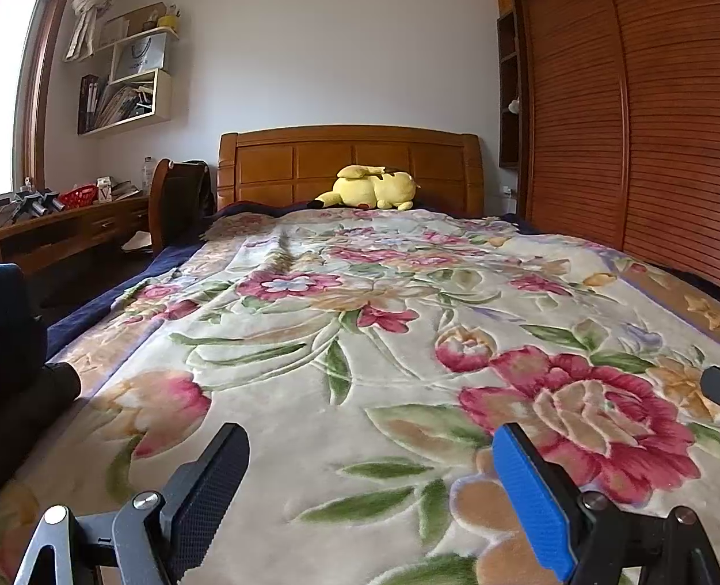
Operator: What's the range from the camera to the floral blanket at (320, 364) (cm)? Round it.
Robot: 39 centimeters
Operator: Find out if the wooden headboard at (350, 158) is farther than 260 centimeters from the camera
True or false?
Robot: False
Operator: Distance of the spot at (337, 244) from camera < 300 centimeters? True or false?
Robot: True
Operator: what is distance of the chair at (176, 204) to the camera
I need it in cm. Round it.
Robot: 120 centimeters
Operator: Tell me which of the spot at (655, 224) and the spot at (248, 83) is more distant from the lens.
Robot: The spot at (248, 83)
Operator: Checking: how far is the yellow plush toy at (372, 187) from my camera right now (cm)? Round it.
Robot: 159 centimeters
